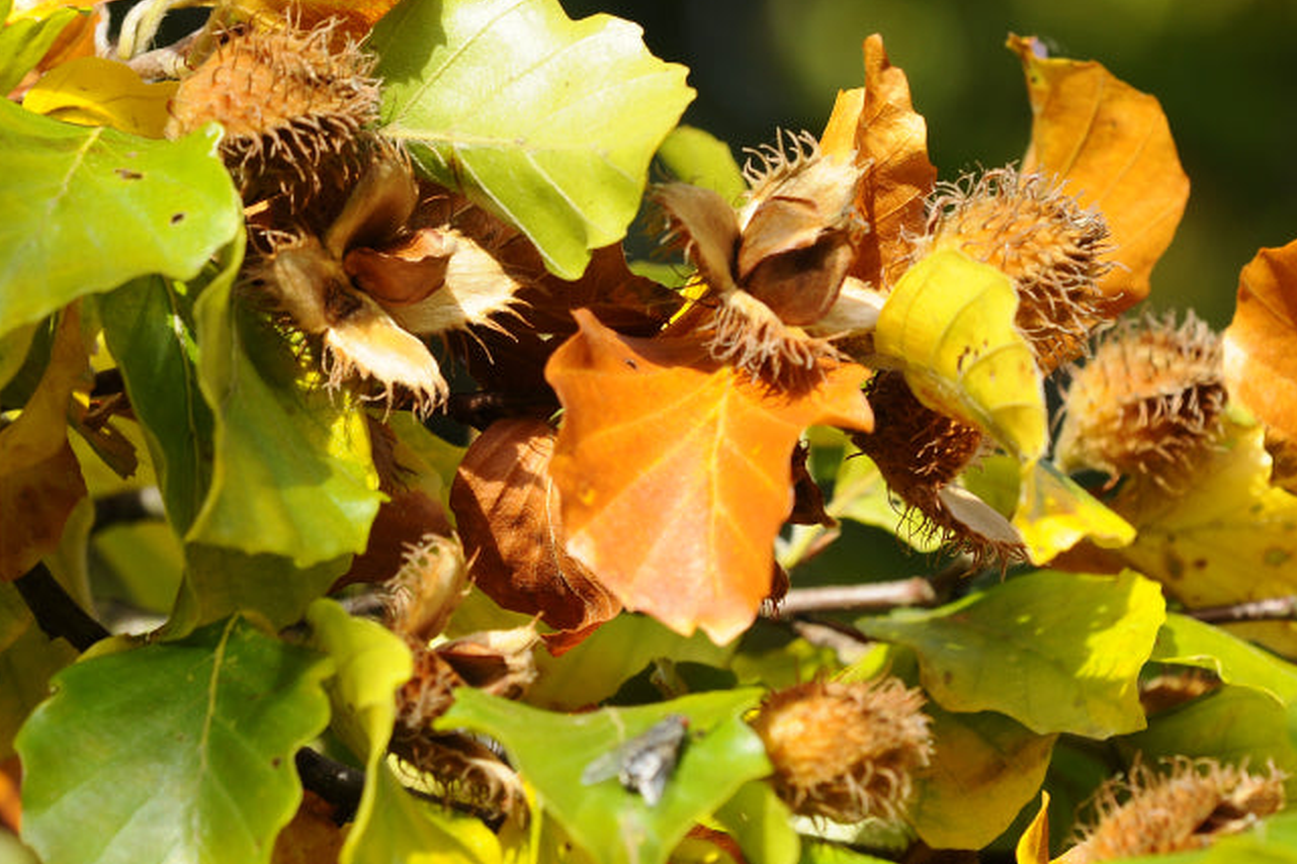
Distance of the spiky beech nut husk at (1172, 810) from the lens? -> about 12 in
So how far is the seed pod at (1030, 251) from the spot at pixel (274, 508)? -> about 4 in
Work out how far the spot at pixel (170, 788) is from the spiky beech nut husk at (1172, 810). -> about 4 in
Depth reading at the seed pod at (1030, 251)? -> about 12 in
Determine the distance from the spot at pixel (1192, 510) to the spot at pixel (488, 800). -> about 5 in
